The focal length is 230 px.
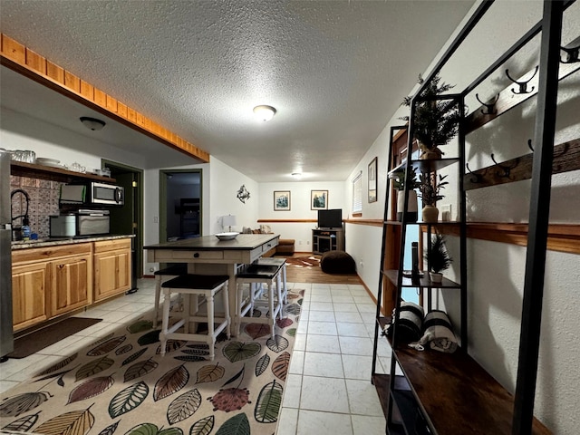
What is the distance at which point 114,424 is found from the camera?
1.22 meters

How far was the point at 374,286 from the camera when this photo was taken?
2975mm

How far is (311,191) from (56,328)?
5.97m

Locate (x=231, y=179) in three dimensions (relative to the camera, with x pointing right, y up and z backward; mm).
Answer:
(-1321, 850, -5129)

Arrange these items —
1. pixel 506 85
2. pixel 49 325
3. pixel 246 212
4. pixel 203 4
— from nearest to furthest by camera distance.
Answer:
pixel 506 85 → pixel 203 4 → pixel 49 325 → pixel 246 212

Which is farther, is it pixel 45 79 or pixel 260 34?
pixel 45 79

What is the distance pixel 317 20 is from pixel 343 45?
260mm

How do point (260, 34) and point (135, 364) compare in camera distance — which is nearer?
point (260, 34)

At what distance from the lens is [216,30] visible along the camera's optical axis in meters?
1.35

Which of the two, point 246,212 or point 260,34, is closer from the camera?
point 260,34

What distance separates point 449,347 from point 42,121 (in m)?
4.26

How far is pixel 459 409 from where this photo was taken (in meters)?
0.80

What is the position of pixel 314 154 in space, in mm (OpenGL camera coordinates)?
(426, 1117, -4023)

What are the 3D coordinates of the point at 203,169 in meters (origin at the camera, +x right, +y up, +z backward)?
(-1.56, 0.86, -4.10)

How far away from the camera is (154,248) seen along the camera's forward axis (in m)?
1.92

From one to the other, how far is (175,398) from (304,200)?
6.07m

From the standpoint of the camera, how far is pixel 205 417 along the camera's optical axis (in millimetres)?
1265

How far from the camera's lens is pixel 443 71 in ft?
4.86

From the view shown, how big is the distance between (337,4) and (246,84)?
3.06 ft

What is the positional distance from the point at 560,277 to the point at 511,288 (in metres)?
0.21

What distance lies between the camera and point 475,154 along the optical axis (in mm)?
1153

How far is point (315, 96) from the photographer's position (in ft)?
6.82

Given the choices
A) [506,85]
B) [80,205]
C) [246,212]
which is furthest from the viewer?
[246,212]
